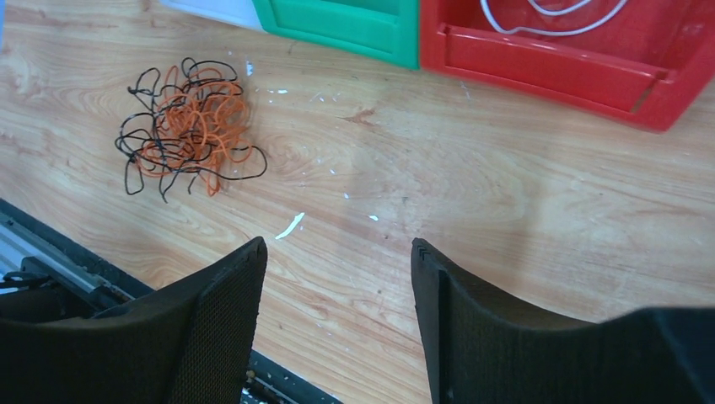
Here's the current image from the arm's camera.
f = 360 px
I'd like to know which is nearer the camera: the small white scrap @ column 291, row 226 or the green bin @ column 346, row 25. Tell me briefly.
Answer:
The green bin is closer to the camera.
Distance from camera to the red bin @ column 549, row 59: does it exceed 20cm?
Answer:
No.
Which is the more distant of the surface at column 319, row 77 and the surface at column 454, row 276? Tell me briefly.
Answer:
The surface at column 319, row 77 is further away.
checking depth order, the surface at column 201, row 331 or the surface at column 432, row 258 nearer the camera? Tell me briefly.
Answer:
Looks like the surface at column 201, row 331.
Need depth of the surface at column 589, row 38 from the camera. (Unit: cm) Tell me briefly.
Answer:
Approximately 18.9cm.
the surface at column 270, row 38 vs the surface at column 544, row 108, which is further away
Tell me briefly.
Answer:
The farther one is the surface at column 270, row 38.
